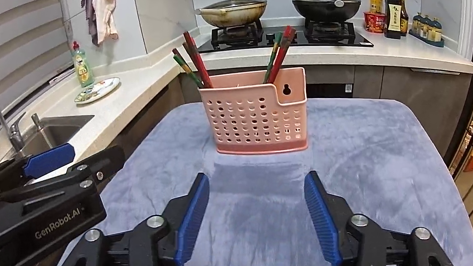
[request] Seen from the camera, is the motion left or right when the hand shifts sideways from where the red chopstick located at x=192, y=48 is to where the green chopstick located at x=270, y=64 is?
[reply] right
[request] From the camera's view, a person staring at the green chopstick located at x=270, y=64 hears 'look at the red chopstick located at x=192, y=48'. Which way do they turn, left or right?
[reply] left
